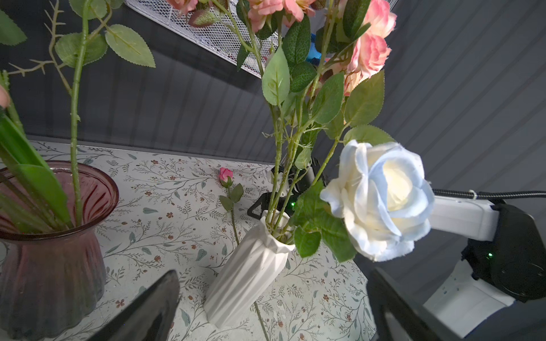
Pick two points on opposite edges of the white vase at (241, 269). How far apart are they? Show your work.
Actual size ≈ 7.5 cm
Edge pixels: (228, 259), (266, 288)
Apparent size = √((266 − 228)² + (288 − 259)²) = 48 px
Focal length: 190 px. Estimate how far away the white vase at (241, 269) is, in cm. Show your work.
Distance from the camera = focal length × actual size ÷ apparent size = 190 × 7.5 ÷ 48 = 29.7 cm
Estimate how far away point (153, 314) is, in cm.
7.4
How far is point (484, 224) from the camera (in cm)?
29.3
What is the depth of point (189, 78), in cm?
57.4
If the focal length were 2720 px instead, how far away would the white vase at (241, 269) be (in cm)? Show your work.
Distance from the camera = focal length × actual size ÷ apparent size = 2720 × 7.5 ÷ 48 = 425.0 cm
